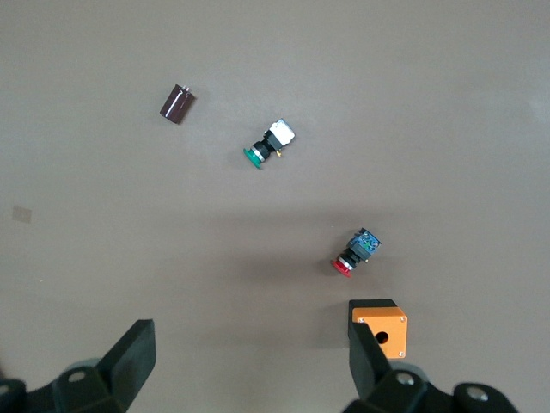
From the lens, point x=126, y=114 is about 51.8 cm away.
Measured from the camera, point x=340, y=280 is 56.3 cm away.
Point x=149, y=329 appears at a camera distance of 14.4 cm.
The image puts point x=79, y=336 at a depth of 57.7 cm.
Going straight from point x=126, y=114 to point x=487, y=248 covers 62.8 cm.
The camera sees point x=71, y=41 at a depth of 50.0 cm.
Point x=487, y=248 has a depth from the camera of 55.5 cm.
In the real scene, point x=149, y=329 and point x=71, y=41 are separated by 53.5 cm, point to point.
